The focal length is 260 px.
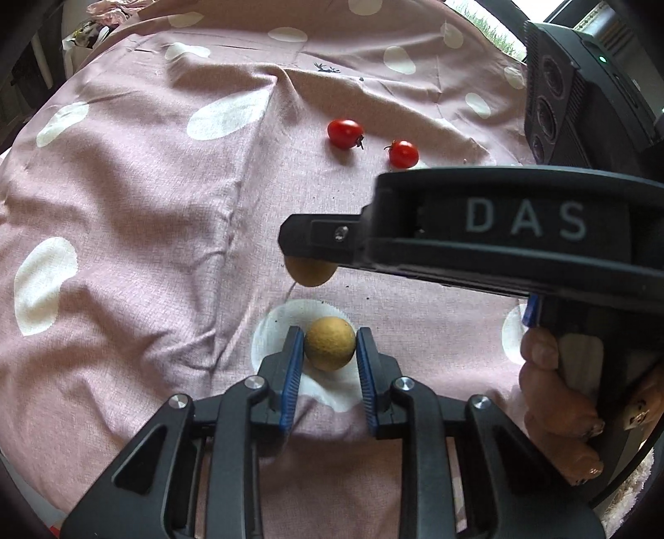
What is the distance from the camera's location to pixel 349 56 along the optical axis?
28.4 cm

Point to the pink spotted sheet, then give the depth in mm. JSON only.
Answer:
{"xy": [124, 199], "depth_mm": 107}

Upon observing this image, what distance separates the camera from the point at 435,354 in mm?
155

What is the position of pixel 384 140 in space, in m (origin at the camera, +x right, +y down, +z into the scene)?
(0.052, -0.133, 0.231)

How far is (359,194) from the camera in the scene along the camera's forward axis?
0.616 ft

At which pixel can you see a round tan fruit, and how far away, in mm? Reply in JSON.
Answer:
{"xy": [329, 343], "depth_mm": 108}

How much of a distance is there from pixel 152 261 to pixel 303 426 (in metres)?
0.104

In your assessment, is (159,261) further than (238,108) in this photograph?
No

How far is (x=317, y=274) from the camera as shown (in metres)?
0.111

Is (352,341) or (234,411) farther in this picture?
(352,341)

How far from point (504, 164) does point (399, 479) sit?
0.481 m

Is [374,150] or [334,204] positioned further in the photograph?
[374,150]

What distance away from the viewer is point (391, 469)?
102 millimetres

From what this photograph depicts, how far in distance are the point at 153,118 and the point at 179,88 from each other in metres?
0.054

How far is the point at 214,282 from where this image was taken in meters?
0.097

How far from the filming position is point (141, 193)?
107 millimetres

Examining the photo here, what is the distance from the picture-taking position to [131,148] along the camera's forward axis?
0.116 meters

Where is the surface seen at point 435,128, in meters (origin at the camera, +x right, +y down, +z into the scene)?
(0.115, -0.162, 0.239)
